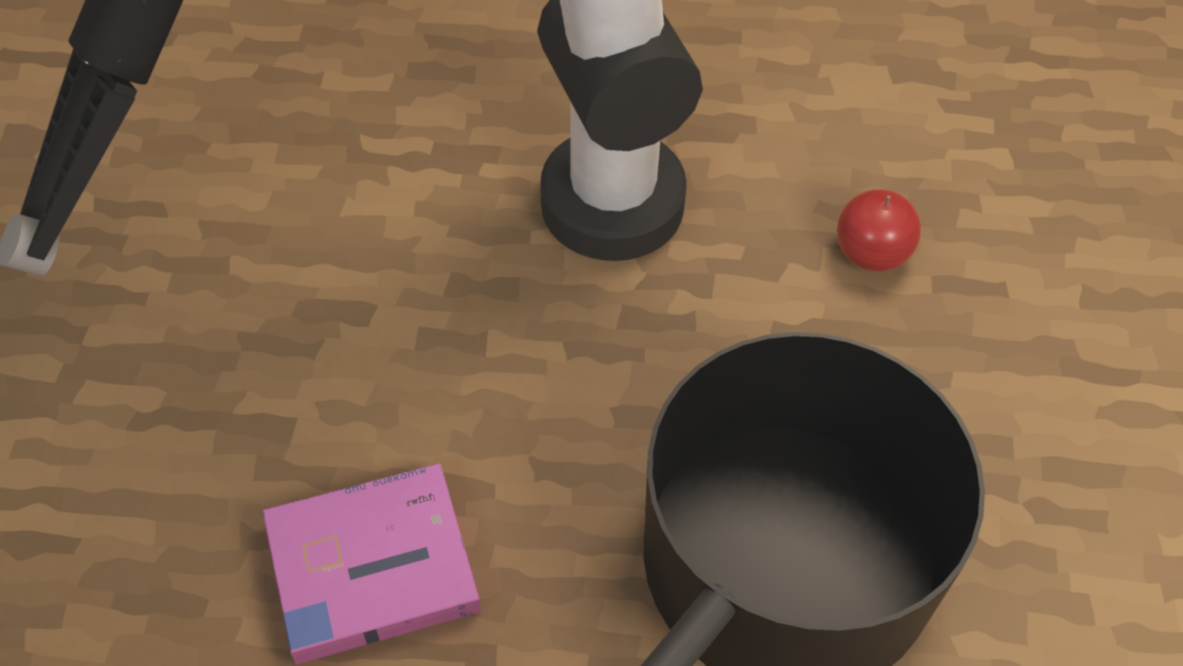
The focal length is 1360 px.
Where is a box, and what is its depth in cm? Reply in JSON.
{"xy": [369, 563], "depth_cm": 87.2}
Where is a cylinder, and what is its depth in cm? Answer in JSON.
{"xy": [20, 245], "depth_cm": 84.5}
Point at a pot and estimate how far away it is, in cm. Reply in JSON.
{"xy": [805, 505], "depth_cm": 92.0}
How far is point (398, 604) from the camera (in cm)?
85.7
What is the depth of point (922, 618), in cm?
79.4
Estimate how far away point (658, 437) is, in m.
0.838
